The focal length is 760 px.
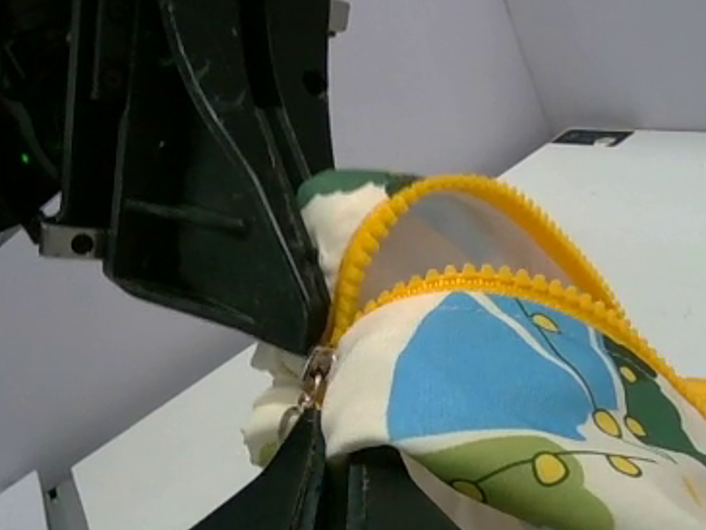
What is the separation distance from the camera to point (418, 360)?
13.3cm

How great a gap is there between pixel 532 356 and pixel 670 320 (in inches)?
17.41

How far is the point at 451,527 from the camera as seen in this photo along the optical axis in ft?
0.284

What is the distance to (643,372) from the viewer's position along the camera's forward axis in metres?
0.150

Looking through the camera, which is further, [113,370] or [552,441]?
[113,370]

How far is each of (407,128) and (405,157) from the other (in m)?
0.034

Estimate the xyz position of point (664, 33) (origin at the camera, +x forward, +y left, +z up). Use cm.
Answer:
(76.7, -31.0, 22.8)

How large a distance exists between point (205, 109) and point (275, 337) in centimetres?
5.8

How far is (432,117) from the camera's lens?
0.928 m

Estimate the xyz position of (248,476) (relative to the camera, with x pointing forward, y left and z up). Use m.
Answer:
(0.599, 0.084, -0.171)

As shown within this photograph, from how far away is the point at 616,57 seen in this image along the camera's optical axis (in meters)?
0.839

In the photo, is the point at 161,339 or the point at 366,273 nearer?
the point at 366,273

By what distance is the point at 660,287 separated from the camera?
22.72 inches

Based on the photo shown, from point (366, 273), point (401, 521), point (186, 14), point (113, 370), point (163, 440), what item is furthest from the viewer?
point (113, 370)

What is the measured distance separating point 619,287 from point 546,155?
1.172 ft

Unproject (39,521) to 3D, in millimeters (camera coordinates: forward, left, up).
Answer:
(677, 286, -234)

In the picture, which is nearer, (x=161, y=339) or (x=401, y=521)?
(x=401, y=521)

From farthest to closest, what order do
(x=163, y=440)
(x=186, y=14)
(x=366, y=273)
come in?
(x=163, y=440) > (x=186, y=14) > (x=366, y=273)

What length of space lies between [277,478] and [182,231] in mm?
108

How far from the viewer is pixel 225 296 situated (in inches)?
7.27

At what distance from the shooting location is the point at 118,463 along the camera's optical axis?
0.721 metres

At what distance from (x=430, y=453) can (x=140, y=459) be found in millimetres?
648

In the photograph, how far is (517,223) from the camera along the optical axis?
0.639 ft
